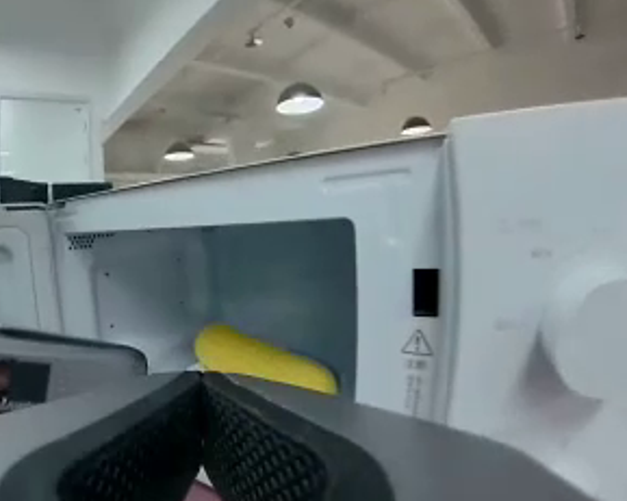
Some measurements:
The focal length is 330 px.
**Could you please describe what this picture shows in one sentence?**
A dark gripper is in front of an open white microwave with a yellow, elongated object inside, in a room with dome-shaped ceiling lamps.

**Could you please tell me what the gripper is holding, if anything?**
The gripper doesn't appear to be holding anything, as its fingertips are closed together.

**Between the corn located at (265, 354) and the point at (161, 81), how far is it?**
258.8 centimeters

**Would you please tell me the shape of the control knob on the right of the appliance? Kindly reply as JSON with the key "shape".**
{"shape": "round"}

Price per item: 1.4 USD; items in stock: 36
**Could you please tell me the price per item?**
1.4 USD

**Relative to the camera, is the point at (213, 181) nearer than the corn located at (265, 354)? True or false?**
true

